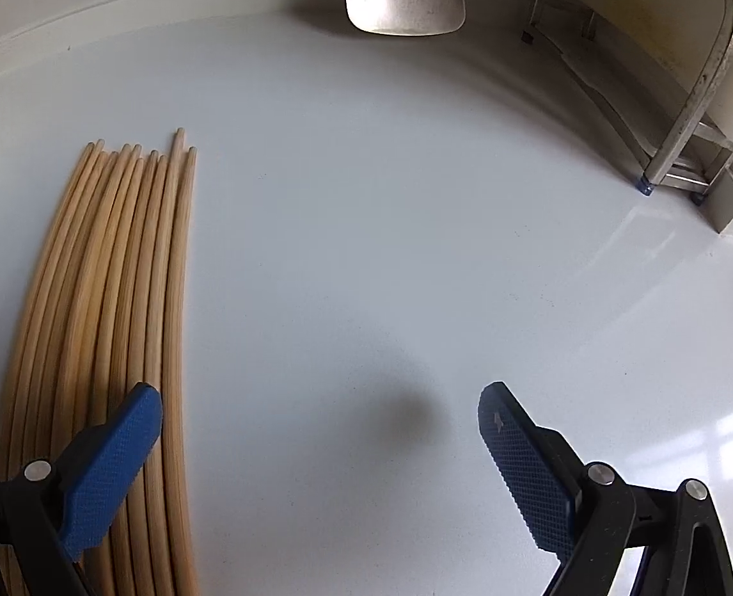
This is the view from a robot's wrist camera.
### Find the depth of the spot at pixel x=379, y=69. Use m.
Roughly 0.234 meters

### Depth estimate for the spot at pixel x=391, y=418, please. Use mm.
Roughly 125 millimeters

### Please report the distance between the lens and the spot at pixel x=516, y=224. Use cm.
Roughly 17.4 centimeters

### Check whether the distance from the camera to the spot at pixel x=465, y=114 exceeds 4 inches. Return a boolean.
True

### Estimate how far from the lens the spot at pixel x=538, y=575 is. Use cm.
Roughly 10.0 centimeters

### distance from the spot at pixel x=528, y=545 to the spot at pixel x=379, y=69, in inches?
Roughly 10.7 inches

